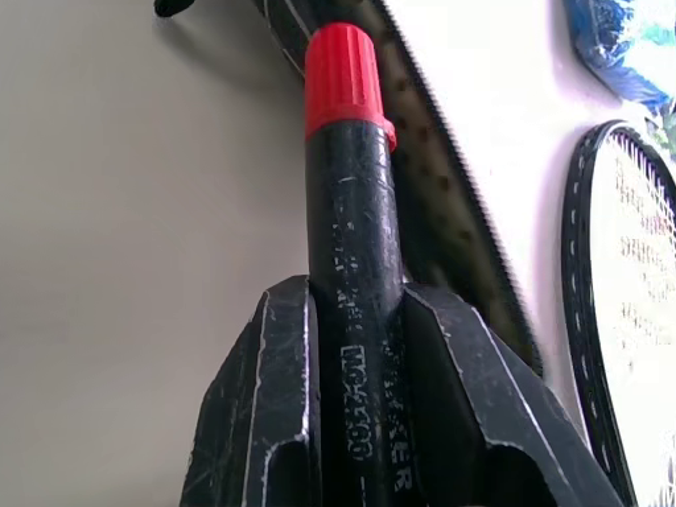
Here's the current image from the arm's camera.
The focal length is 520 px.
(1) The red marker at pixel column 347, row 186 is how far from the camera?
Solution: 9.6 centimeters
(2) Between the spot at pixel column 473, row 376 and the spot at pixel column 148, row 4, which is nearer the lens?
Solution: The spot at pixel column 473, row 376
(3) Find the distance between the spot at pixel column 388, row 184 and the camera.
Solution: 10.2 centimeters
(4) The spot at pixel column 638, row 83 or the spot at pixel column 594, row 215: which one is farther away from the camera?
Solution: The spot at pixel column 638, row 83
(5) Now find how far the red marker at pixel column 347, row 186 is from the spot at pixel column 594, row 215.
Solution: 31.9 centimeters
